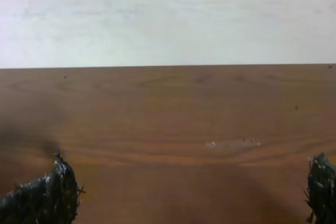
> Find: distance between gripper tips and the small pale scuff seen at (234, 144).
27.0 cm
